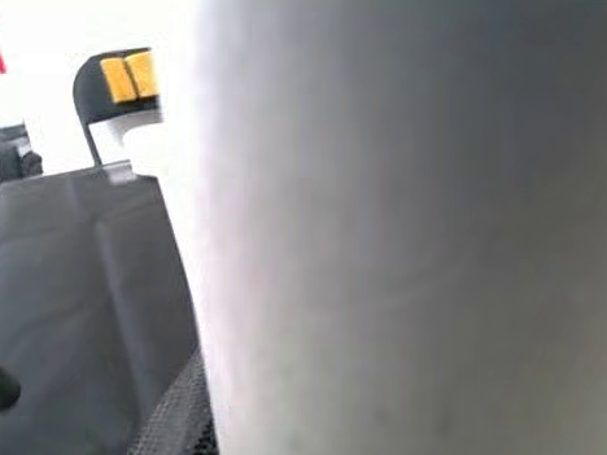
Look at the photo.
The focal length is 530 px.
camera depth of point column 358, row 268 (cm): 4.8
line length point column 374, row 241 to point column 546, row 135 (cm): 1.7
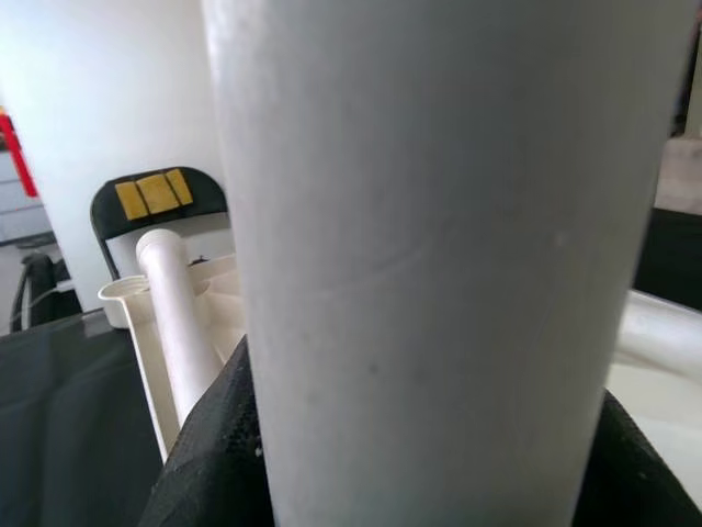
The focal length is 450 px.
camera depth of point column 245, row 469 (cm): 6.0
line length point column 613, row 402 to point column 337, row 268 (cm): 5.5
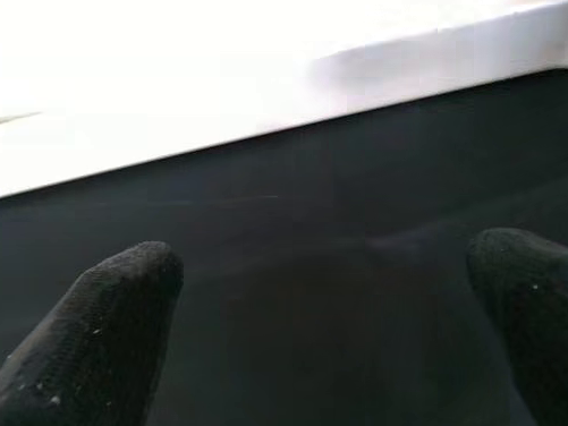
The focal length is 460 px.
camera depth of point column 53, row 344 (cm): 6.2
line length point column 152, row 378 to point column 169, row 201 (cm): 11.5
